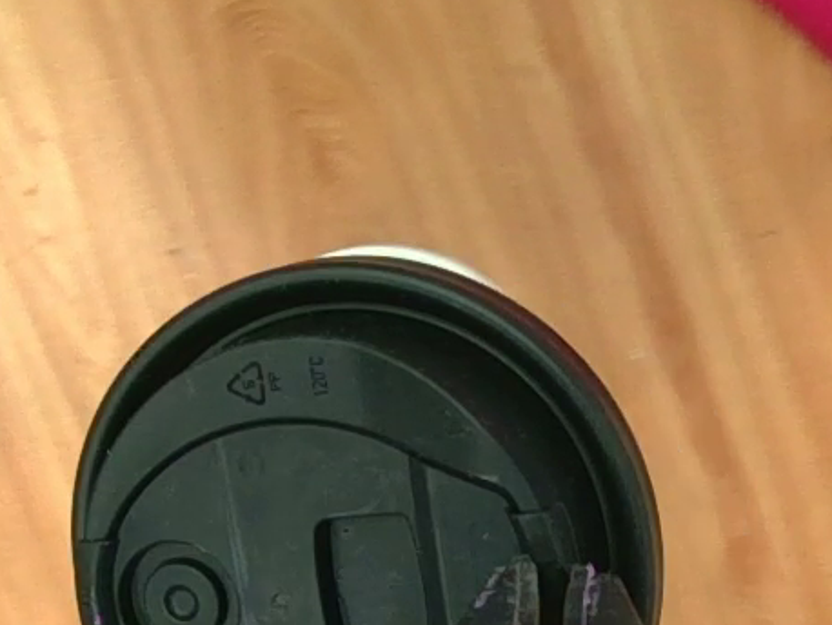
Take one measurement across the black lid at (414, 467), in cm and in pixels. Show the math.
Real span: about 7.8 cm
Edge pixels: (83, 615), (599, 385)
Span in pixels = sqrt((599 - 83)^2 + (615 - 385)^2) = 565 px
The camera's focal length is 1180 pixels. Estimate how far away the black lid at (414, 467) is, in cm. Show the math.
Depth = focal length * real span / span in pixels = 1180 * 7.8 / 565 = 16.3 cm
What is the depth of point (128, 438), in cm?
15.6
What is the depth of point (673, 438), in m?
0.415
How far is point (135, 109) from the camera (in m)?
0.382
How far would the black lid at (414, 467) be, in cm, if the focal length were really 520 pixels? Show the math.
Depth = focal length * real span / span in pixels = 520 * 7.8 / 565 = 7.2 cm
